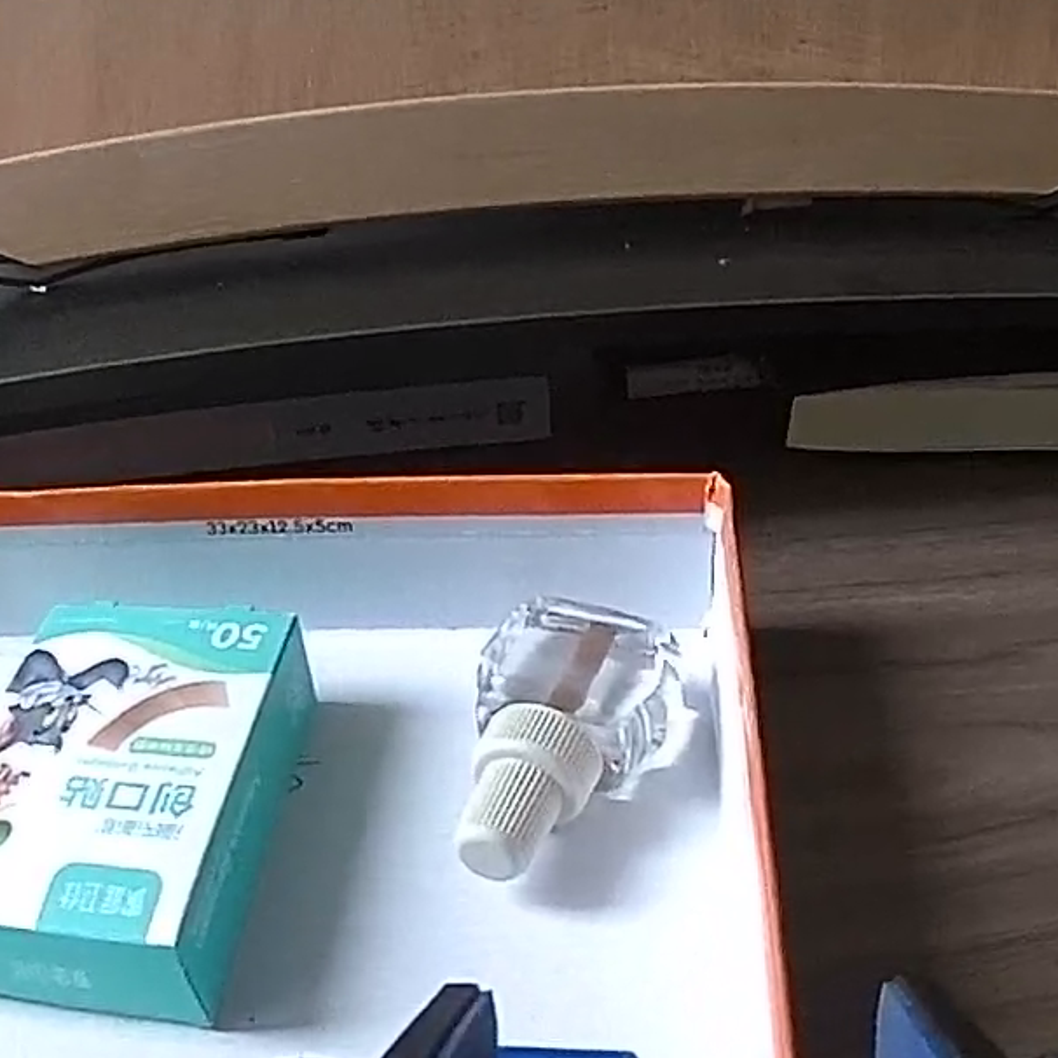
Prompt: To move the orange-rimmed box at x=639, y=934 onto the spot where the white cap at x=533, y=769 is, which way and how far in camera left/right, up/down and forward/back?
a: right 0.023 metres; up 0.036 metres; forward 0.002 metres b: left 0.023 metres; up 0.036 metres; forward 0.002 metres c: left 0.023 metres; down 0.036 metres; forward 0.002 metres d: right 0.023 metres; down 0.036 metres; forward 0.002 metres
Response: b

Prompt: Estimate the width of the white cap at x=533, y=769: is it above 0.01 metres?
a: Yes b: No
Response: a

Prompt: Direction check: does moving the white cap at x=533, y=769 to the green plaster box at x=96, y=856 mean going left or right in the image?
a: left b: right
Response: a

